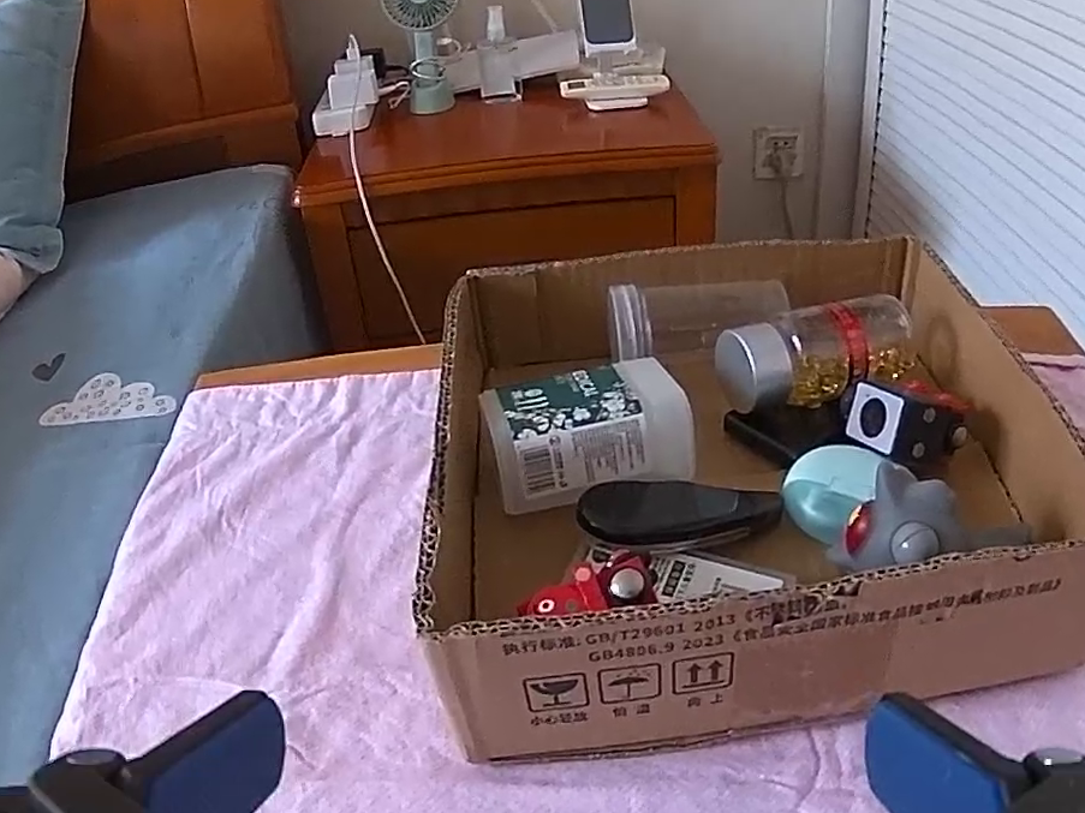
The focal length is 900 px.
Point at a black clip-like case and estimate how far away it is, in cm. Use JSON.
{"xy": [683, 509], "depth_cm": 35.5}
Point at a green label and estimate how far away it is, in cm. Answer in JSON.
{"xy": [585, 431], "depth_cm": 36.0}
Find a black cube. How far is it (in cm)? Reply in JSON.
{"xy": [904, 428], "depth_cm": 35.7}
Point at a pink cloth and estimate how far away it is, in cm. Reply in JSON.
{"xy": [298, 522], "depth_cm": 42.1}
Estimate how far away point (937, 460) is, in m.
0.376
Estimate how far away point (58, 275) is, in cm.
85.3
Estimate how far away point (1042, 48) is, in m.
0.765
